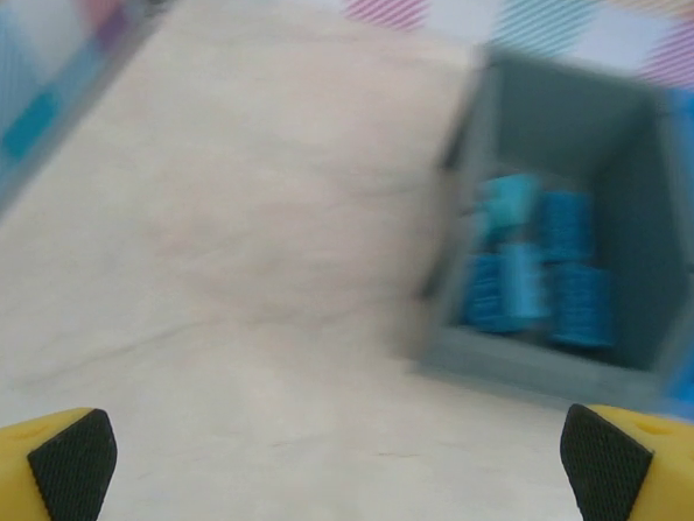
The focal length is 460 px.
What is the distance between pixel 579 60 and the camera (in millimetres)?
538

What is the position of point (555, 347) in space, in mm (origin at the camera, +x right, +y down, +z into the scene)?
(160, 67, 353)

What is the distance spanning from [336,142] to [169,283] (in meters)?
0.206

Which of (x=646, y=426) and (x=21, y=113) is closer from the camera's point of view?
(x=646, y=426)

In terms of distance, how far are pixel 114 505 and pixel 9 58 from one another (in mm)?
397

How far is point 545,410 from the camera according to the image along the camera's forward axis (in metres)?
0.336

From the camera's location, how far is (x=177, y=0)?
53.5 cm

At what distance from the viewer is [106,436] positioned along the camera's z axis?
89 millimetres

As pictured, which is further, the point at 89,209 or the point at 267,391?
the point at 89,209

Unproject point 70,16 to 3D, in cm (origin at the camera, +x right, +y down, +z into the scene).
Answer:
(-29.1, -25.7, 46.8)

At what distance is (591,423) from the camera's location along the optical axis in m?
0.084

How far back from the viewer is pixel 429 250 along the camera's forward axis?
0.394 m

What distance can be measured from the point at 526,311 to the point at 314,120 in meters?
0.269

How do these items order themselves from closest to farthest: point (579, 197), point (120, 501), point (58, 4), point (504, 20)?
point (120, 501) < point (579, 197) < point (58, 4) < point (504, 20)

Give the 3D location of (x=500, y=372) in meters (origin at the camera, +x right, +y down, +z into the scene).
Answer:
(0.098, 0.071, 0.295)

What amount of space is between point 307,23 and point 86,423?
0.546m

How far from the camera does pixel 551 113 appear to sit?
38.9cm

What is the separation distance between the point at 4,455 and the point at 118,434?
26.2 centimetres

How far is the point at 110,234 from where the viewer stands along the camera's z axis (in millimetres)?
367

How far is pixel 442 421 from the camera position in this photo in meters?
0.325

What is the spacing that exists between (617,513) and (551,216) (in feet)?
1.154

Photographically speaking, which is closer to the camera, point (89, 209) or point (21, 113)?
point (89, 209)

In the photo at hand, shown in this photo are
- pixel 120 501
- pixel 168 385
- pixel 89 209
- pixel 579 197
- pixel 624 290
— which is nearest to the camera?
pixel 120 501
